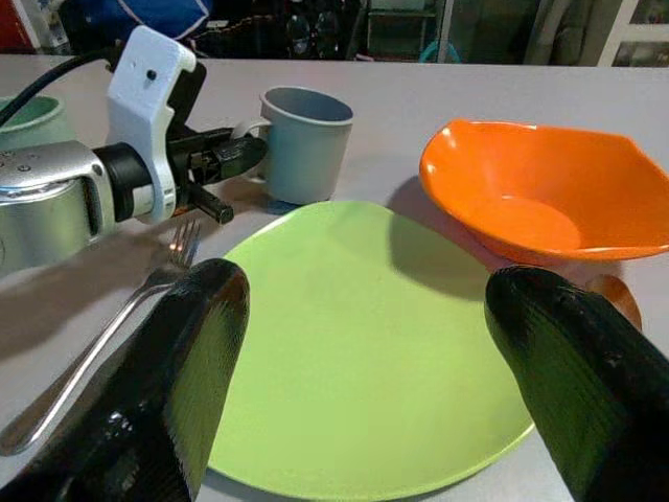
What's the camera depth reading for the surface at (61, 218)?
Somewhere near 21.2 centimetres.
In terms of distance to the camera, which is greater: the surface at (161, 200) or the surface at (515, 338)?
The surface at (161, 200) is the farther one.
What's the range from the camera to the surface at (256, 454)?
It's roughly 19.8 centimetres from the lens.
